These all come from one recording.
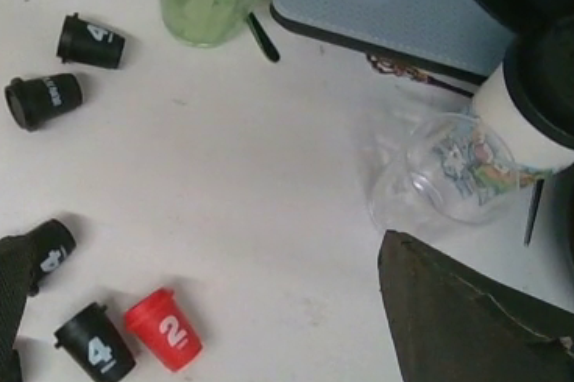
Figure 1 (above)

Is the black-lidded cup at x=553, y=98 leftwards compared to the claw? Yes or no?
No

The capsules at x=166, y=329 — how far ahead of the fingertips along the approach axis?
73 mm

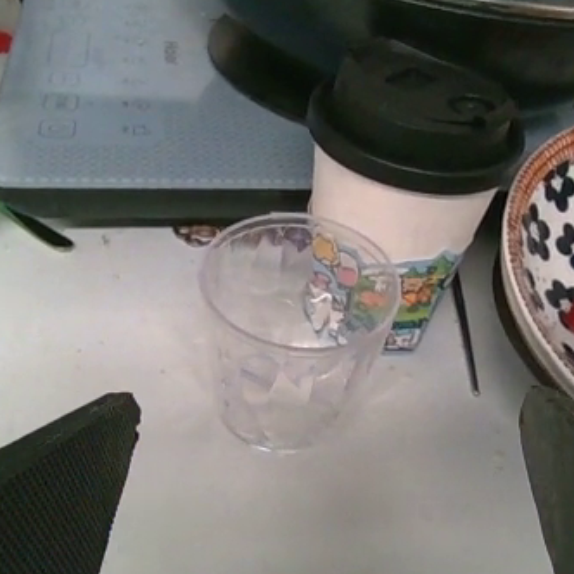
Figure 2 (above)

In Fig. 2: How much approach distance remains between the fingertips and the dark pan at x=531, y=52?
211 mm

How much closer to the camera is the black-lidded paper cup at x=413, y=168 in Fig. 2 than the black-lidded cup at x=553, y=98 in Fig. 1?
96 mm

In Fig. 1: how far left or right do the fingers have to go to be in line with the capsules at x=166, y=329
17 mm to the left

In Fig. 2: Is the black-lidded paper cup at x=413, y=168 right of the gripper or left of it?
Right

